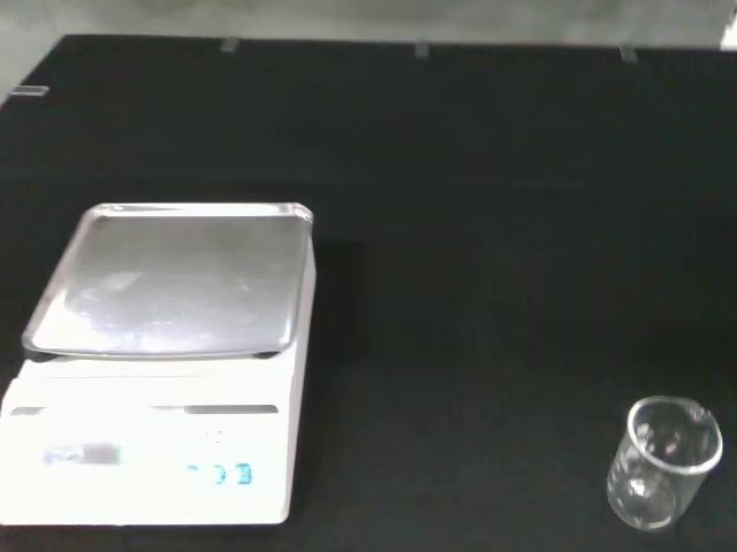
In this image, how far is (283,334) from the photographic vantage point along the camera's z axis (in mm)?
482

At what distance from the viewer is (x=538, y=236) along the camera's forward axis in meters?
0.66

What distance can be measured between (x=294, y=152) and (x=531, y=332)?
33.6 cm

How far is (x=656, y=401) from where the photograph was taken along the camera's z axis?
1.426 ft

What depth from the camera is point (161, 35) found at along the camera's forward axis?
1.04 metres

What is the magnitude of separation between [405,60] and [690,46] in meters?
0.38

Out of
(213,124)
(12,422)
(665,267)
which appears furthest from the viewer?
(213,124)

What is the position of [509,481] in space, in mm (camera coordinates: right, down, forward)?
(92, 137, 474)

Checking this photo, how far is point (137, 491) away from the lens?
44.3 centimetres

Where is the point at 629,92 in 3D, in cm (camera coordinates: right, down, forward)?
(30.6, -22.0, 84.3)

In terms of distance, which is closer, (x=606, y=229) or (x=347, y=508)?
(x=347, y=508)

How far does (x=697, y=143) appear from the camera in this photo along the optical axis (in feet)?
2.51

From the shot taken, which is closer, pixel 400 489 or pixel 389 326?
pixel 400 489

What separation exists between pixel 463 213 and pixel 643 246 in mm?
166

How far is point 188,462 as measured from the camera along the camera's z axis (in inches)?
17.51

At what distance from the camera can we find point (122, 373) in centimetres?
46.5

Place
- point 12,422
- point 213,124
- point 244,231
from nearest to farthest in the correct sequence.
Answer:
1. point 12,422
2. point 244,231
3. point 213,124

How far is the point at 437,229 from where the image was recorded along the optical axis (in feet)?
2.18

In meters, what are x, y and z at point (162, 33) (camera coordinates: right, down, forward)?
(-0.306, -0.358, 1.041)

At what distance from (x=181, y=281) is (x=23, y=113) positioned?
1.447ft

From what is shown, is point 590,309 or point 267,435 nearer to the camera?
point 267,435

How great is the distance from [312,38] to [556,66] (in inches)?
14.56

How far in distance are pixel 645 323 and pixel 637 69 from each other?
443mm
